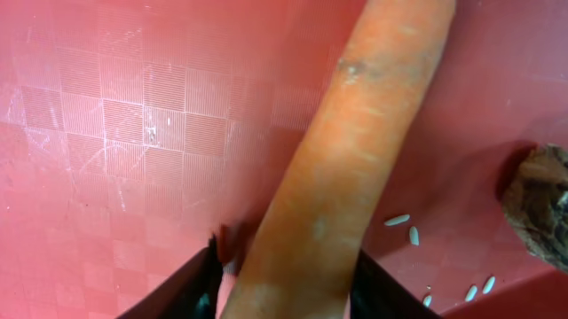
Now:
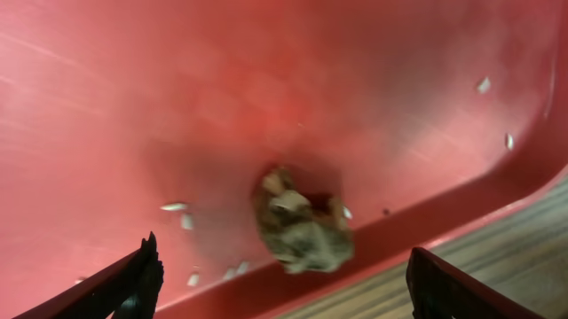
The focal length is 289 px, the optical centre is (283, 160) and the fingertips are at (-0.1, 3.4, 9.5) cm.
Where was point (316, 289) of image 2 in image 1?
out of view
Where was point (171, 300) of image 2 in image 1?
out of view
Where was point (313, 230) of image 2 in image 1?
out of view
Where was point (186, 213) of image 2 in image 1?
[414, 225]
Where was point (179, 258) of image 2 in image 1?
[409, 279]
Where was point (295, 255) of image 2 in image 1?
out of view
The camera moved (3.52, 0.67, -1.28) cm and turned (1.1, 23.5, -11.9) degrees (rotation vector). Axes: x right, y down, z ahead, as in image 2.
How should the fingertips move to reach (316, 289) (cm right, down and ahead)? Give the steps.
Match in image 1: out of view, so can't triangulate
Estimated depth ≈ 12.2 cm
Right of the camera = (x - centre x) · depth / focal length = (316 - 283) · 12.2 / 289 = 1.4 cm
Down from the camera = (y - centre y) · depth / focal length = (289 - 160) · 12.2 / 289 = 5.4 cm
Offset = (right, down, depth) - fingertips = (1.4, 5.4, 12.2) - (-0.1, 3.4, 9.5) = (1.5, 2.0, 2.7) cm
Between the fingers? no
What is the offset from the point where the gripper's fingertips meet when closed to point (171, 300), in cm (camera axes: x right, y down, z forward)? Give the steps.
Match in image 1: out of view, so can't triangulate
Estimated depth ≈ 12.7 cm
Right of the camera = (x - centre x) · depth / focal length = (171 - 283) · 12.7 / 289 = -4.9 cm
Down from the camera = (y - centre y) · depth / focal length = (300 - 160) · 12.7 / 289 = 6.2 cm
Offset = (right, down, depth) - fingertips = (-4.9, 6.2, 12.7) - (-0.1, 3.4, 9.5) = (-4.8, 2.8, 3.2) cm
Between the fingers? no
